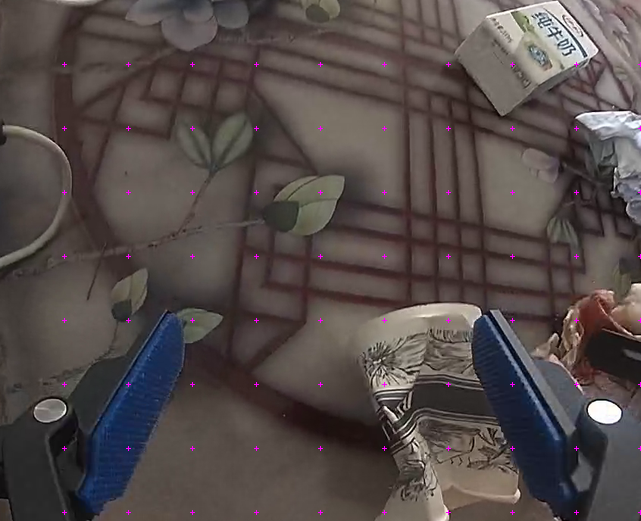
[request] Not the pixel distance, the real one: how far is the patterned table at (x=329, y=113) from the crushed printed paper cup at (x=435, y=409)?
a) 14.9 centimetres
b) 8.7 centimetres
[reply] a)
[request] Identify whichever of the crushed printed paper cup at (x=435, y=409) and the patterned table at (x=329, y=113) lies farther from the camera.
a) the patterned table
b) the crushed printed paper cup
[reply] a)
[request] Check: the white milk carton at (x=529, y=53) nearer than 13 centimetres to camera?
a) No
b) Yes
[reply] a)
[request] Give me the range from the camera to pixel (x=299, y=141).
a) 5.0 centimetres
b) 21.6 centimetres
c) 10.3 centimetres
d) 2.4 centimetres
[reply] b)
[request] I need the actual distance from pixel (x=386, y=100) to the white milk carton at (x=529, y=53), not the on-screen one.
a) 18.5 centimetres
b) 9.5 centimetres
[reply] b)
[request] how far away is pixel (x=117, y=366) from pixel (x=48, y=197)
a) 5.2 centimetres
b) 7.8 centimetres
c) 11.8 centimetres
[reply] c)
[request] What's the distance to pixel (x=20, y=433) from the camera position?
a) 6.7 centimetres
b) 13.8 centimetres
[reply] a)
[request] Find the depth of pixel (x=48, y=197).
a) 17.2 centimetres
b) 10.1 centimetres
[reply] a)
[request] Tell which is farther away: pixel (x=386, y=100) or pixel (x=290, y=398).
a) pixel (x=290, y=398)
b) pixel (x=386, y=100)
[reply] b)
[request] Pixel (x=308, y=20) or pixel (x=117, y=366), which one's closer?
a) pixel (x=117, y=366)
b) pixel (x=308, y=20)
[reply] a)
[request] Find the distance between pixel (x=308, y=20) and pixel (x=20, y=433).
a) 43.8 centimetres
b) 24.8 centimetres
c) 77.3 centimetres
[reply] b)
